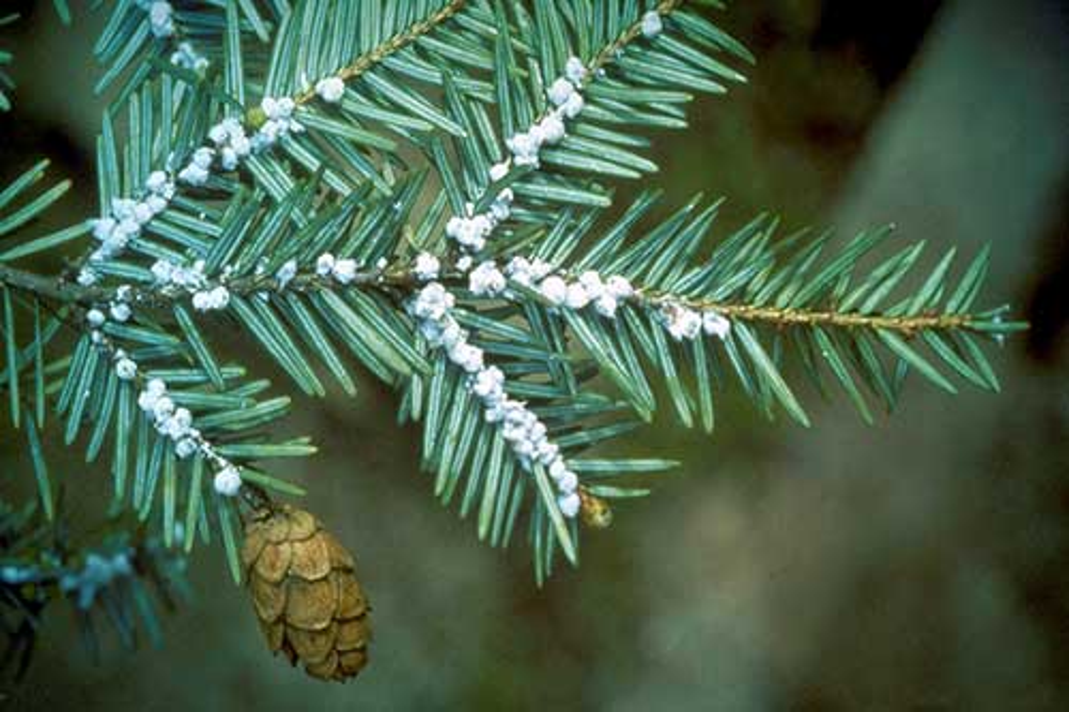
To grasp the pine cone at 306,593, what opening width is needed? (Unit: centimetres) 1 cm
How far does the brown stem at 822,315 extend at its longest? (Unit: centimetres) 3 cm
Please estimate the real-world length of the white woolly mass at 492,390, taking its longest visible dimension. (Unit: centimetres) 3 cm
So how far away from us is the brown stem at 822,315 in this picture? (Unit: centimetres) 15 cm
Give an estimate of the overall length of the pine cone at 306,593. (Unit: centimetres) 2 cm
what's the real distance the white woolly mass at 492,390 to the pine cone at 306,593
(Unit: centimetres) 3 cm
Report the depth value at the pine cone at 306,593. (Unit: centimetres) 15 cm
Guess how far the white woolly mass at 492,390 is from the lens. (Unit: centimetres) 16 cm
